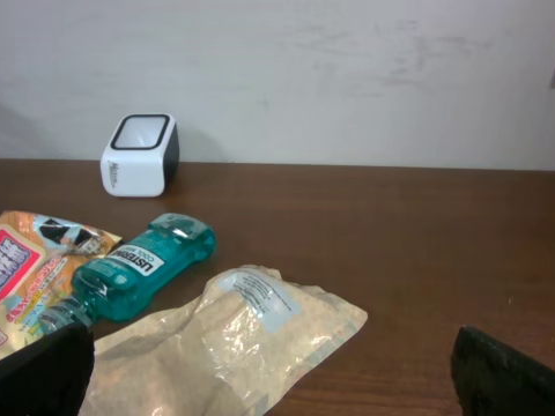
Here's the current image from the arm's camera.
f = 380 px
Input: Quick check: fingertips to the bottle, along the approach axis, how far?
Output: approximately 193 mm
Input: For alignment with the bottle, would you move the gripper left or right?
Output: left
